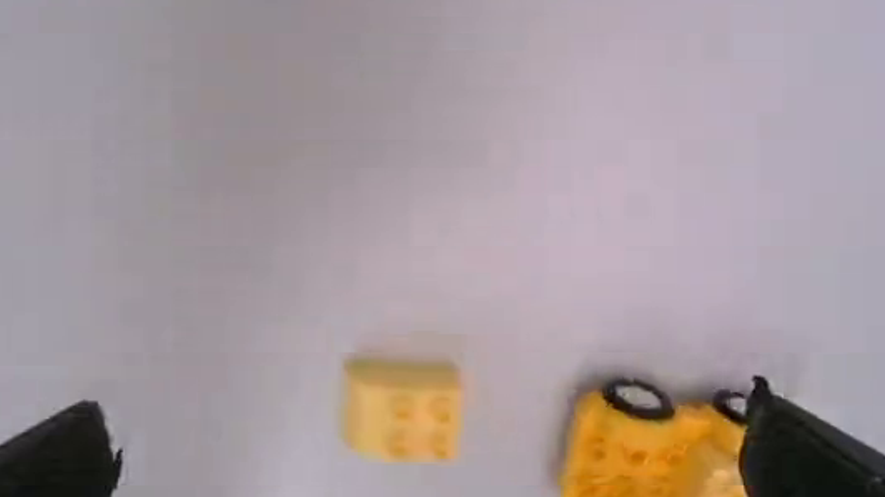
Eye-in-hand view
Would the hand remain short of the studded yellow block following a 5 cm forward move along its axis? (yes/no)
yes
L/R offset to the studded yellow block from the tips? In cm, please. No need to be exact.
left: 1 cm
